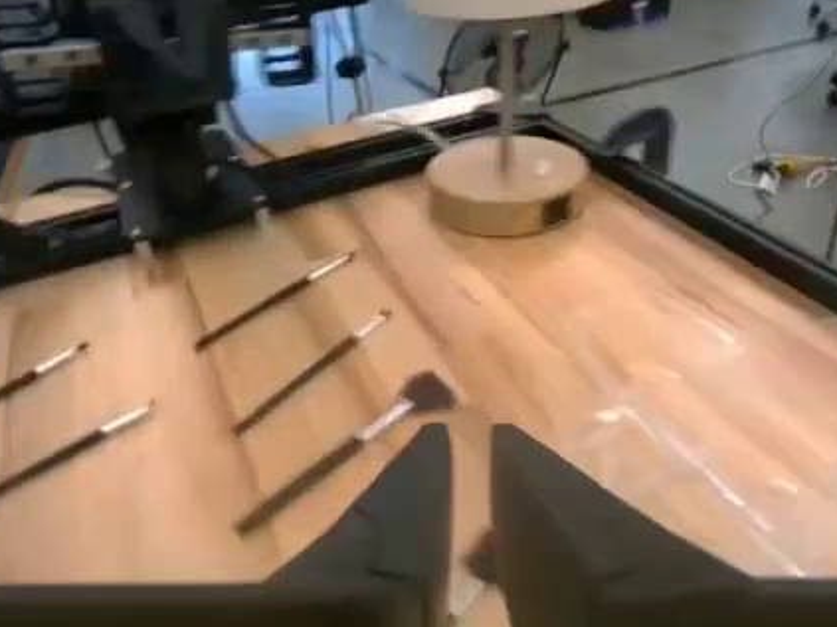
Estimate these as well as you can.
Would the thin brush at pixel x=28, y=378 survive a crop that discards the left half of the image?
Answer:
no
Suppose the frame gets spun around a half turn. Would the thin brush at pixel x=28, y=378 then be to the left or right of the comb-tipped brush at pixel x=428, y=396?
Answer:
right
